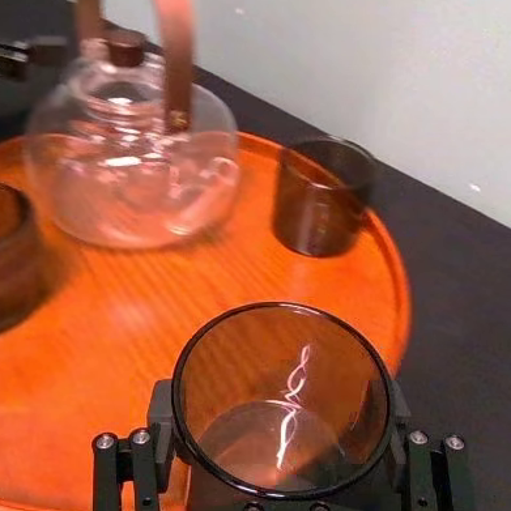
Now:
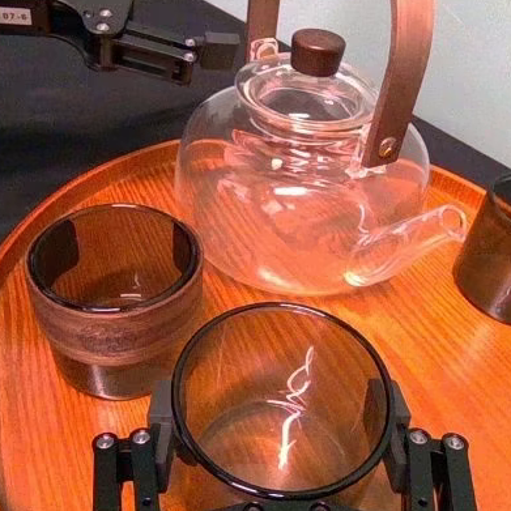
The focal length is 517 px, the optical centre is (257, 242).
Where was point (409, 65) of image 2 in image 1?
[180, 55]
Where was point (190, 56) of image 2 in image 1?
[22, 57]
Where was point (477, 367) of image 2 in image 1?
[281, 289]
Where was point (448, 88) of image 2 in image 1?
[288, 71]
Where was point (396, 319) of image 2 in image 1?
[221, 260]
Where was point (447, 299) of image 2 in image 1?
[263, 243]
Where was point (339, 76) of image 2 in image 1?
[152, 66]
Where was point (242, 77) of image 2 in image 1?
[72, 72]
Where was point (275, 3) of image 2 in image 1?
[99, 8]
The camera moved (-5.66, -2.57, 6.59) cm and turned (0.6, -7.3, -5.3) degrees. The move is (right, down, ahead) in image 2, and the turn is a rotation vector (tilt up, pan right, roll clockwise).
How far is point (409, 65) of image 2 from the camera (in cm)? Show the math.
In image 1: (180, 55)
Lens distortion: small
Without the rotation = (180, 55) rotated by (-0.6, 7.3, 5.3) degrees = (264, 59)
Parallax in x = 264 - 409 = -145 px
Pixels from centre = 264 - 257 = 7 px
Depth = (focal length × move right - pixels from centre × move ahead) / parallax = (517 × (-5.66) - 7 × 6.59) / (-145) = (-2926.22 - 46.13) / (-145) = -2972.35 / (-145) = 20.5 cm
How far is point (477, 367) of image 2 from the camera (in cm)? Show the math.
In image 1: (281, 289)
Lens distortion: small
Without the rotation = (281, 289) rotated by (-0.6, 7.3, 5.3) degrees = (343, 300)
Parallax in x = 343 - 477 = -134 px
Pixels from centre = 343 - 257 = 86 px
Depth = (focal length × move right - pixels from centre × move ahead) / parallax = (517 × (-5.66) - 86 × 6.59) / (-134) = (-2926.22 - 566.74) / (-134) = -3492.96 / (-134) = 26.1 cm
